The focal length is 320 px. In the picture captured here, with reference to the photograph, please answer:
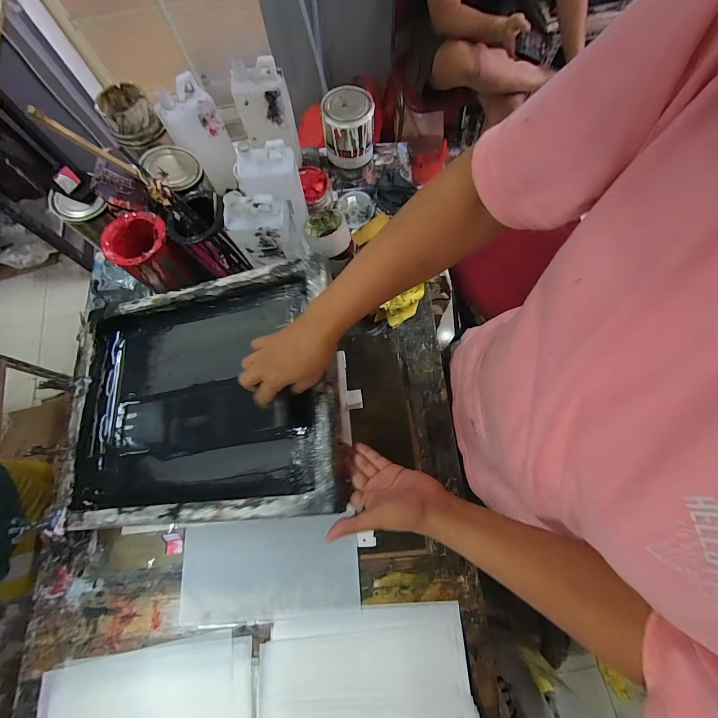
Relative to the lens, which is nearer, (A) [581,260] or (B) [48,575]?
(A) [581,260]

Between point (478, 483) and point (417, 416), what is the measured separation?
15.6 centimetres

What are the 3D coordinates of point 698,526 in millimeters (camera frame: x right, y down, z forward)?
(188, 93, 178)

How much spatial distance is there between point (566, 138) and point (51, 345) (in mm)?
2202

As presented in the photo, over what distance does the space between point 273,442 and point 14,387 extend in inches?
73.27

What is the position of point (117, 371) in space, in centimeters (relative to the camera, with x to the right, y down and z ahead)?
(-47.9, 2.5, 63.9)

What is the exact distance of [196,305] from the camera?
0.616 m

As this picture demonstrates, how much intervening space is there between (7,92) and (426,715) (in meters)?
2.451

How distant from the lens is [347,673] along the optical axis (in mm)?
492

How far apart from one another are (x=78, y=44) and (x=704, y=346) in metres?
2.626

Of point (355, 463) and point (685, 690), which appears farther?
point (355, 463)

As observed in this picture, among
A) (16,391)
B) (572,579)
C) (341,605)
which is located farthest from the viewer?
(16,391)

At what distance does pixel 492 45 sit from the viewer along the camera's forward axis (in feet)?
3.568

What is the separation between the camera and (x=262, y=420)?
0.521 metres

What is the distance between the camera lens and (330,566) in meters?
0.544

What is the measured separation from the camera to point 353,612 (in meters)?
0.519

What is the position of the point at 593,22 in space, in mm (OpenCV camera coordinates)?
(1033, -1479, 1417)

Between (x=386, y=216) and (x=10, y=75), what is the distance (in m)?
1.894

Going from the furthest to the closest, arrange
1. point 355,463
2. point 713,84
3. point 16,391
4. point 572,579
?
point 16,391, point 355,463, point 572,579, point 713,84

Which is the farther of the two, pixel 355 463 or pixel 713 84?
pixel 355 463

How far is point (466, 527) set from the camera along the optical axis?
1.186 ft

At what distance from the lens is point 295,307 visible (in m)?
0.564

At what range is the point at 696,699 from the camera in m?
0.228
